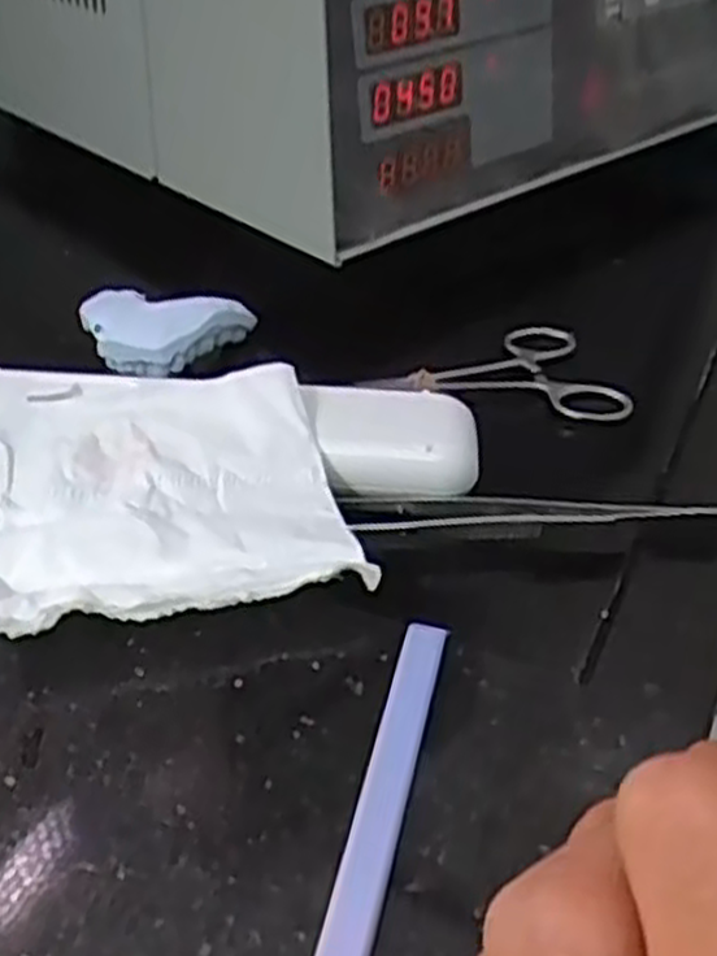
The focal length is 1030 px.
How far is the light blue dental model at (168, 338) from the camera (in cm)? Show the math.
Opposite edges: (77, 311), (256, 325)
Real span ≈ 7.1 cm
Span in the image = √((256 − 77)² + (325 − 311)²) = 180 px
Distance from the camera = focal length × real span / span in the image = 1030 × 7.1 / 180 = 40.6 cm
